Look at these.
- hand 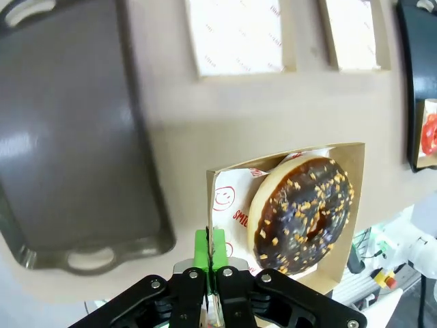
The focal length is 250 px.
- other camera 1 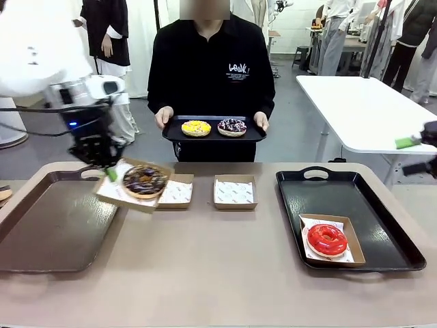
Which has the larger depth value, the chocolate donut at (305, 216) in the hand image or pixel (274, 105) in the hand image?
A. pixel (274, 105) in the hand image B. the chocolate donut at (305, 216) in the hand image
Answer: A
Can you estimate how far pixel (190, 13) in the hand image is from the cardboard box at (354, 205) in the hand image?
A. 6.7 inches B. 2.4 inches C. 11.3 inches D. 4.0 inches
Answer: C
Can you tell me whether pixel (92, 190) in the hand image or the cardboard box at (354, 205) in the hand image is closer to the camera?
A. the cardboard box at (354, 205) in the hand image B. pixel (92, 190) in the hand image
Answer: A
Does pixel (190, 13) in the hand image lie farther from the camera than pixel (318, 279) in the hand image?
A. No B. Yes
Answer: B
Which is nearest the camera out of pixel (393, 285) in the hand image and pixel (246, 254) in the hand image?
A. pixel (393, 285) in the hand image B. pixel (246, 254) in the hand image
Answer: B
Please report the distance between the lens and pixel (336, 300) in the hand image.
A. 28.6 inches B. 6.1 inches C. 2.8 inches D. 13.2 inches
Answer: A
